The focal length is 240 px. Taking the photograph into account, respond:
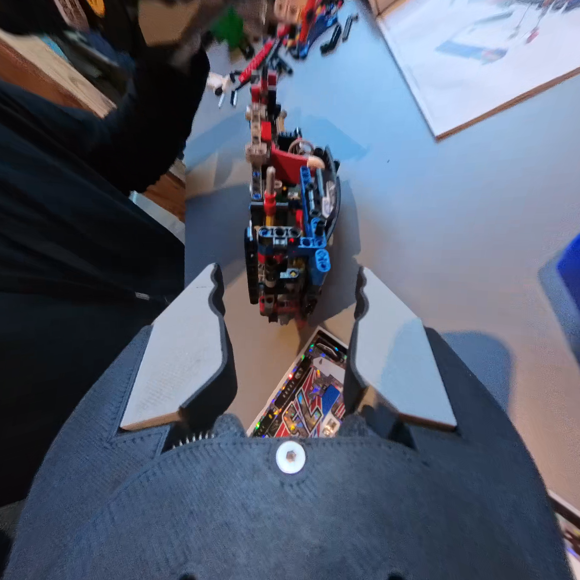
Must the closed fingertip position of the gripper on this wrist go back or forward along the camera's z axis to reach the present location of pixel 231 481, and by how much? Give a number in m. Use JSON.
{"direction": "back", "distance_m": 0.106}

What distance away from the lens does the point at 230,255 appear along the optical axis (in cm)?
31.0

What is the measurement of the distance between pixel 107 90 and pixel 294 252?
64.25 inches

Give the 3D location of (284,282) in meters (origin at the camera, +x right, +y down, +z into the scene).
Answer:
(-0.004, -0.005, 0.164)

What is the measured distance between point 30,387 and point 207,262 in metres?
0.207

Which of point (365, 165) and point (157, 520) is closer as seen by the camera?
point (157, 520)

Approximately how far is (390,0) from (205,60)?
24.2 centimetres

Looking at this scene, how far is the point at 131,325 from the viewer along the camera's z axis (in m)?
0.293

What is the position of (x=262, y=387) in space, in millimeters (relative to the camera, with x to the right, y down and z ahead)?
(-24, 87, 219)

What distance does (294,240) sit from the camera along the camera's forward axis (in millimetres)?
135

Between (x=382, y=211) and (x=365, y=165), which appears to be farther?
(x=365, y=165)

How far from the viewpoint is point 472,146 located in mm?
195

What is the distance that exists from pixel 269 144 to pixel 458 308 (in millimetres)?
186

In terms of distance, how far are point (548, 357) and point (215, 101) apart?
25.78 inches

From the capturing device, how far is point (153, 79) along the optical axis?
0.314 m

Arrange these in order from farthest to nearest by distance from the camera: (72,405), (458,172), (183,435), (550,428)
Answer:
(72,405) > (458,172) > (550,428) > (183,435)

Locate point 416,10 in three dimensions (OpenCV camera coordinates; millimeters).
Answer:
(145, -319, 278)

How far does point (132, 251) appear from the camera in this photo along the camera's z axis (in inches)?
13.07

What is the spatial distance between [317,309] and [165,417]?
167 mm

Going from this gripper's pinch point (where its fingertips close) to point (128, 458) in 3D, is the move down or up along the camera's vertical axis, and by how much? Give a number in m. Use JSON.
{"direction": "down", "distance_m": 0.050}

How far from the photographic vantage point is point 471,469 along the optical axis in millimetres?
52

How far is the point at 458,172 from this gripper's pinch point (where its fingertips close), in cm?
16.2

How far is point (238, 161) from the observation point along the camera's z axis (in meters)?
0.382

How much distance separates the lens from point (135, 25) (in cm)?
21.9

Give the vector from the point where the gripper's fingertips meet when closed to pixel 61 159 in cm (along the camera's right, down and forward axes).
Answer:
(-29.5, -15.4, 16.3)

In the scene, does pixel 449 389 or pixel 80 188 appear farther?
pixel 80 188

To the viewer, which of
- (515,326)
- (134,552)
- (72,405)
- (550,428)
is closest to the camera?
(134,552)
